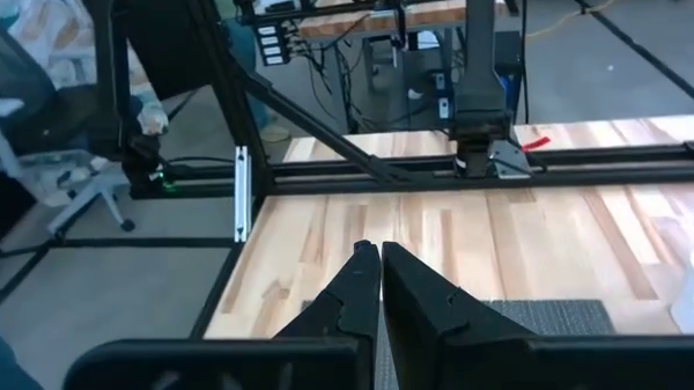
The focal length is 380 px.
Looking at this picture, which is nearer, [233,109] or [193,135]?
[233,109]

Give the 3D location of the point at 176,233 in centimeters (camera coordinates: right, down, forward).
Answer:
(-86.9, 19.4, 191.6)

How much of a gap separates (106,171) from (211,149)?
2.012ft

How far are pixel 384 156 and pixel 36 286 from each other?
1.949 metres

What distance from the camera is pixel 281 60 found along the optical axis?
1.651m

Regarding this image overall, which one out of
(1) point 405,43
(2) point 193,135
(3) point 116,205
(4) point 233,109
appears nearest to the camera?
(4) point 233,109

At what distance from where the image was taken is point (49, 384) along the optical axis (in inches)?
53.84

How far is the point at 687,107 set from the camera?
83.11 inches

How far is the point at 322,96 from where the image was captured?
1841 mm

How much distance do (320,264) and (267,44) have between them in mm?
1347

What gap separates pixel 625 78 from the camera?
2.456 metres

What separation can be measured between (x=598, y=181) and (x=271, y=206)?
0.523 m

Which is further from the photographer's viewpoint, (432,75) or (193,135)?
(193,135)

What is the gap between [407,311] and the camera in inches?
3.04

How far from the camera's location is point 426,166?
0.642 meters

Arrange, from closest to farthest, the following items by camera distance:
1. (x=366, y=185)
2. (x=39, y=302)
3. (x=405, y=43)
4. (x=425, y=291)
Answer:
1. (x=425, y=291)
2. (x=366, y=185)
3. (x=405, y=43)
4. (x=39, y=302)

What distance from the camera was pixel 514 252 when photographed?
1.634 ft

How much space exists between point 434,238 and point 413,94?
6.665 feet

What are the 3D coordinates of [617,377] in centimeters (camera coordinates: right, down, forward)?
(2.5, 1.7, 3.4)

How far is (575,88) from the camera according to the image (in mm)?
2451

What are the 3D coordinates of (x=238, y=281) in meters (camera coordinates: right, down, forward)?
(-0.154, 0.123, 0.534)

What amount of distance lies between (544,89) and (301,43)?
5.780 ft

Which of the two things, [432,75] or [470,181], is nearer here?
[470,181]
